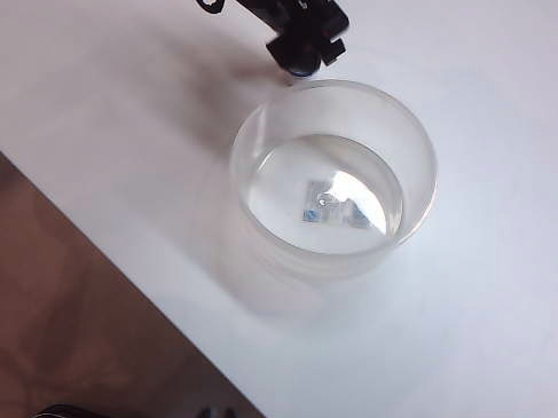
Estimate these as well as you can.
The z-distance from the camera to the point at <495, 78> is 20.0 in.
In the real scene, the point at <177, 165> and the point at <248, 266> are separated by 4.6 in, point to point.
The camera is separated from the point at <248, 266> by 17.2 in.
The depth at the point at <169, 28> is 21.3 in.
Judging by eye, the point at <487, 158> is 18.7 in from the camera.
